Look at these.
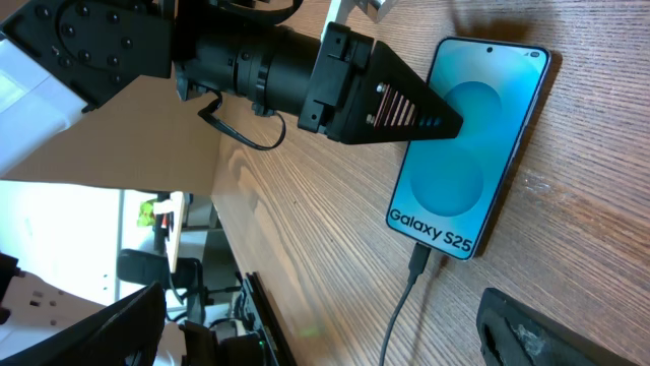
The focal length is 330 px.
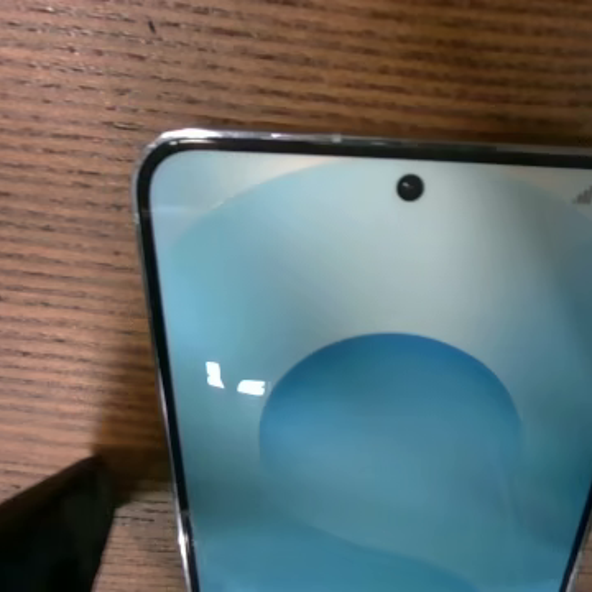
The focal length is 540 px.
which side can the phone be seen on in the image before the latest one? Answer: Right
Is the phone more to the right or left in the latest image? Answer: Right
